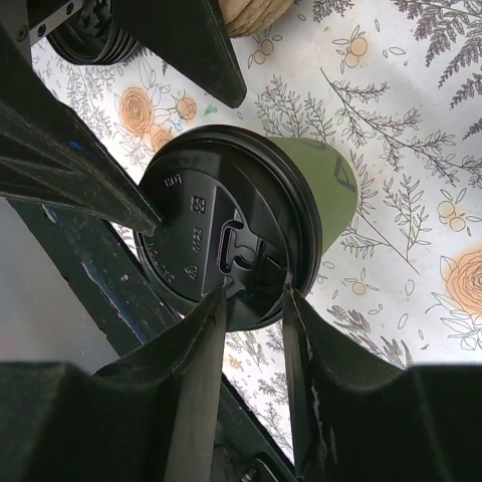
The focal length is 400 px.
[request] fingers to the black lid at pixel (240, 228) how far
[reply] 0.026 m.
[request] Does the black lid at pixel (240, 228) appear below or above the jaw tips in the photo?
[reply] Above.
